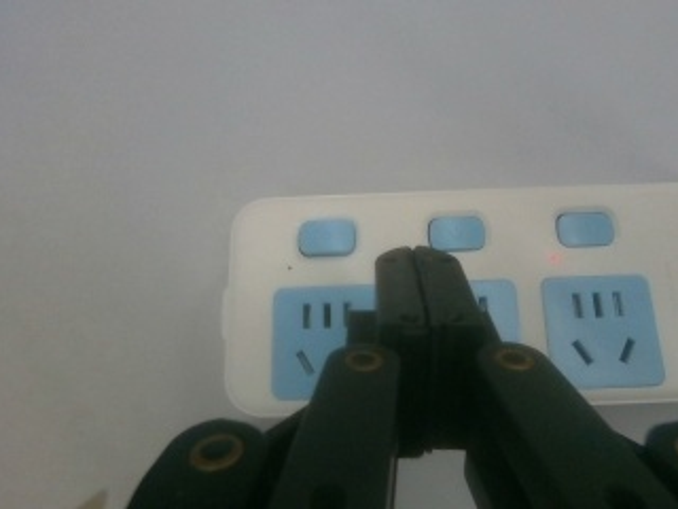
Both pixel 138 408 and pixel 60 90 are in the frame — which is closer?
pixel 138 408

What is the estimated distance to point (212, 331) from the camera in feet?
0.58

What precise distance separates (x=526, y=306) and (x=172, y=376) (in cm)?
12.7

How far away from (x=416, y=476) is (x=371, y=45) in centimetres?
17.6

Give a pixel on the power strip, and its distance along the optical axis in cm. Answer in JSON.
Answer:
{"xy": [655, 223], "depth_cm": 14.3}

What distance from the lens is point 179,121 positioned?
0.659ft

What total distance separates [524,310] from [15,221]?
19.8 centimetres

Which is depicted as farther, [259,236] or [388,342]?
[259,236]

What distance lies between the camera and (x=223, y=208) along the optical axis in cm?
18.9

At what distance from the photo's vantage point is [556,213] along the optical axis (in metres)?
0.15

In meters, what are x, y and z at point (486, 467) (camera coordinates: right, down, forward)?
(0.022, 0.032, 0.068)

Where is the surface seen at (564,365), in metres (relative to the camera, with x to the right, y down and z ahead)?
(0.068, 0.034, 0.134)

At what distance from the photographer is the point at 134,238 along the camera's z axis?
0.19m

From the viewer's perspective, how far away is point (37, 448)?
0.17 meters

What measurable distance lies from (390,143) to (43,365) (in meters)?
0.16

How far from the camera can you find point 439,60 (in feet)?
0.65

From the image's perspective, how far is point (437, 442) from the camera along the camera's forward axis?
0.264 ft

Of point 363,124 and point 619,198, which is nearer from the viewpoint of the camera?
point 619,198

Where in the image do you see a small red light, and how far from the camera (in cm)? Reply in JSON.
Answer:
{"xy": [554, 257], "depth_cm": 14.3}
